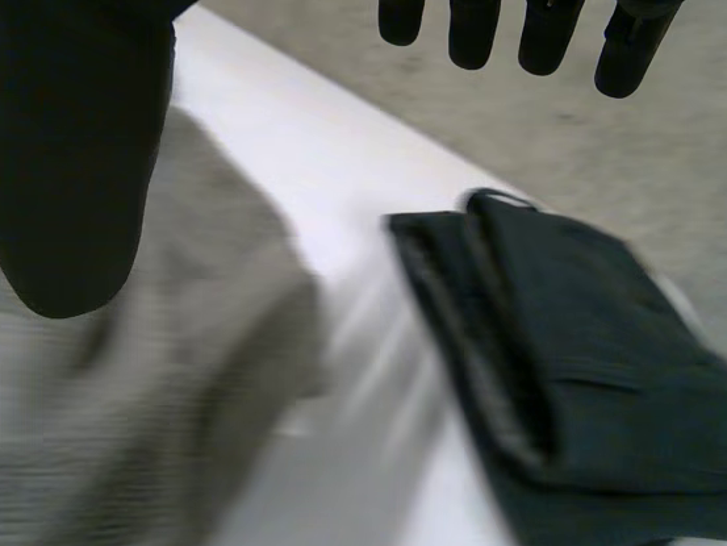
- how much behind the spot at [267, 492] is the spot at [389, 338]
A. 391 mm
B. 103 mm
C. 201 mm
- B
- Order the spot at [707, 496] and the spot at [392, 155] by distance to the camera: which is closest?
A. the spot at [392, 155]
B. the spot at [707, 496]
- B
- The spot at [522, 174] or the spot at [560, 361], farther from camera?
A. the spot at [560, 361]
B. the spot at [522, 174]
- B
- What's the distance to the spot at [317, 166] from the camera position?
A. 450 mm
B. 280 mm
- A
